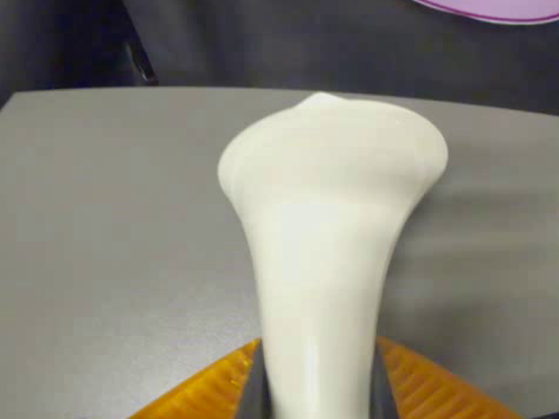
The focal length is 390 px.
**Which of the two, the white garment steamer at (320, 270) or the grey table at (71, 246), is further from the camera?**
The grey table

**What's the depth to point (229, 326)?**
17.9 cm

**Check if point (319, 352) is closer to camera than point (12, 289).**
Yes

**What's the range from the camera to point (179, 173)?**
23.7 cm

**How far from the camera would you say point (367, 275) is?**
14.6 cm

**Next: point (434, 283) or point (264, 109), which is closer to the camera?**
Point (434, 283)

